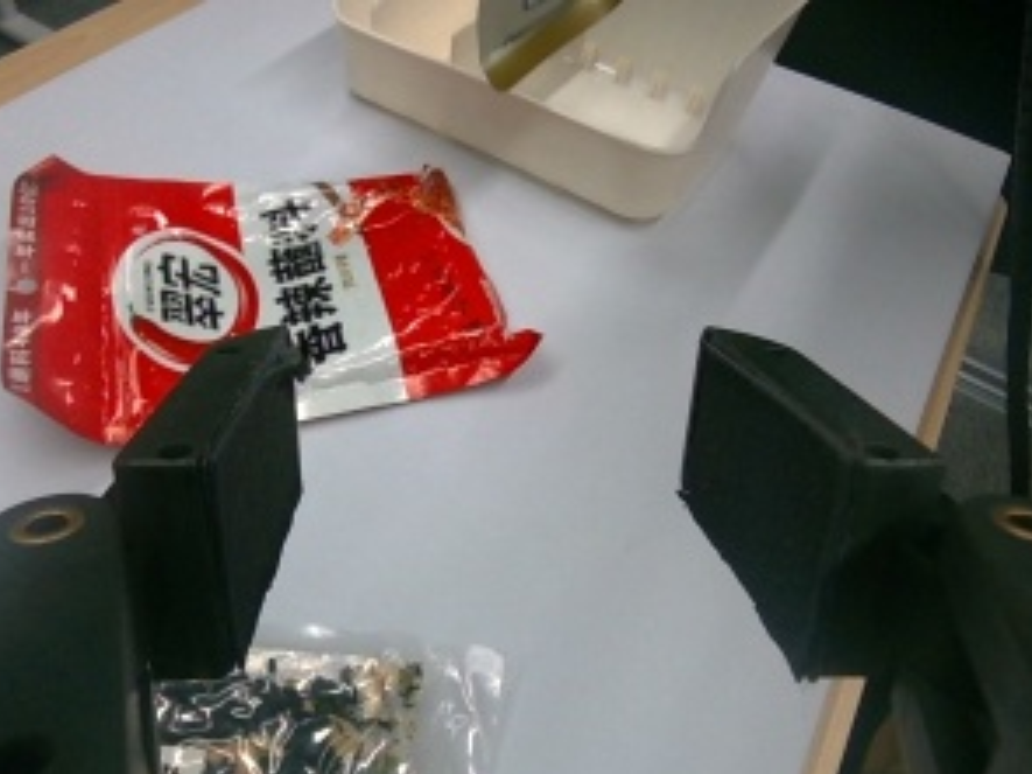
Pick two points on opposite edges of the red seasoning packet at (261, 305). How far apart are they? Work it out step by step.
True span ~ 20.8 cm
Edges: (7, 299), (503, 312)
Apparent span = sqrt((503 - 7)**2 + (312 - 299)**2) = 496 px
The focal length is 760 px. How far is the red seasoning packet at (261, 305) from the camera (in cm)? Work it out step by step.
Depth = focal length * true span / apparent span = 760 * 20.8 / 496 = 31.9 cm
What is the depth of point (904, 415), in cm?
34.7
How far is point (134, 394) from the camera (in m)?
0.307
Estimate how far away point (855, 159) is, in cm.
46.2
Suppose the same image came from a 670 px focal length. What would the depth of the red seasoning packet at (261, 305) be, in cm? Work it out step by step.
Depth = focal length * true span / apparent span = 670 * 20.8 / 496 = 28.1 cm
